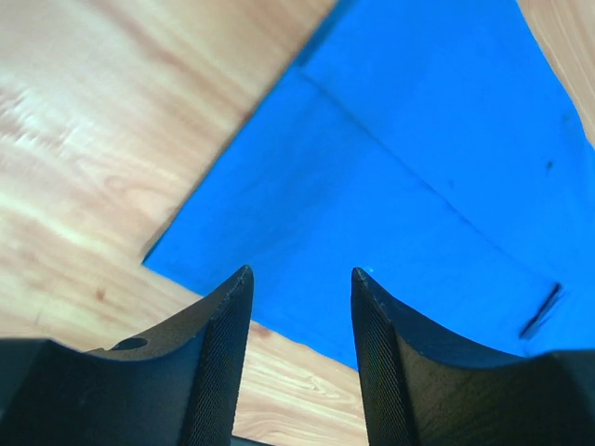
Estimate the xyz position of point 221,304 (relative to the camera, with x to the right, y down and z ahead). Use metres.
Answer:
(-0.023, 0.022, 0.101)

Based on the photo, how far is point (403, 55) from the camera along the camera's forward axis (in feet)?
0.84

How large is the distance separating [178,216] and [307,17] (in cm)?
15.6

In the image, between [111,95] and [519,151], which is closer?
[111,95]

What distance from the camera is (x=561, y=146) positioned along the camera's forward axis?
33.9 centimetres

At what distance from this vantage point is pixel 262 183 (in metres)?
0.26

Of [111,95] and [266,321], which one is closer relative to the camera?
[111,95]

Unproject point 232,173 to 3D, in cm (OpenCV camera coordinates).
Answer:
(-4.9, -3.6, 25.0)

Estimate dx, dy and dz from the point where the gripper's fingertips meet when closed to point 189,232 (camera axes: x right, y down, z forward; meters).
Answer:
(-0.080, -0.015, 0.108)

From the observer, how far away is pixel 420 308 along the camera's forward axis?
36.4 centimetres

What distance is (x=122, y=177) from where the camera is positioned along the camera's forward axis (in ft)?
0.75

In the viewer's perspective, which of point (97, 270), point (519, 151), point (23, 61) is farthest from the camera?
point (519, 151)

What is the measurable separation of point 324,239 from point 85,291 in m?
0.18

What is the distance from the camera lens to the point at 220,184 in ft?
0.82

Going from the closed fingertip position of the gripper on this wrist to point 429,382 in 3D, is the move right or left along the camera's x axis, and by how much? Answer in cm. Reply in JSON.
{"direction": "right", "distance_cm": 2.1}

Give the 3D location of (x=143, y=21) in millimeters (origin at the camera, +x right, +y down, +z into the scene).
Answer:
(-90, -115, 202)

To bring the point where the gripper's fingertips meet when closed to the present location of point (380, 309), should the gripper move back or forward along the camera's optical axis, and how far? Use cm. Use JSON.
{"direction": "back", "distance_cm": 5.1}

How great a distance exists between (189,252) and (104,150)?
0.09 meters

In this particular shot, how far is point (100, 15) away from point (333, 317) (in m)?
0.28

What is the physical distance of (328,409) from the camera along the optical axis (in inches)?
15.13

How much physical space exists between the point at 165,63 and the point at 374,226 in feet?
0.64

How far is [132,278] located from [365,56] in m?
0.23

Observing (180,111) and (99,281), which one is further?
(99,281)

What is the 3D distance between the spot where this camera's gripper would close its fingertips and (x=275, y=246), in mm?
137

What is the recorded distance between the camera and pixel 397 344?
77 mm

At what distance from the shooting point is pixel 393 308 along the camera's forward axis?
0.10 metres

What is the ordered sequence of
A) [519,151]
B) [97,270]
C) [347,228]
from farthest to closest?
[519,151] > [347,228] > [97,270]
